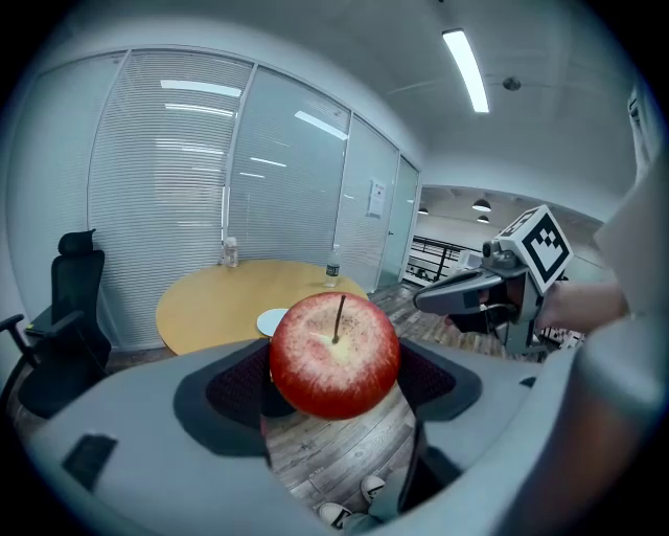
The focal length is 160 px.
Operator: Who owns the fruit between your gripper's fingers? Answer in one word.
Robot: Unknown
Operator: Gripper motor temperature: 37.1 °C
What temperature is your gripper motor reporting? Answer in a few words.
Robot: 37.1 °C
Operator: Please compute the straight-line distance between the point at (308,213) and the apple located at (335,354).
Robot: 58.4 in
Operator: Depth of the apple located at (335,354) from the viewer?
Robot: 2.4 in
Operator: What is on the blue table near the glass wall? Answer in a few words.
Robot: The table is yellowish wood, not blue.
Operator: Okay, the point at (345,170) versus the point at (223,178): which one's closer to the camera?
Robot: the point at (223,178)
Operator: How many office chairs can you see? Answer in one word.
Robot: One
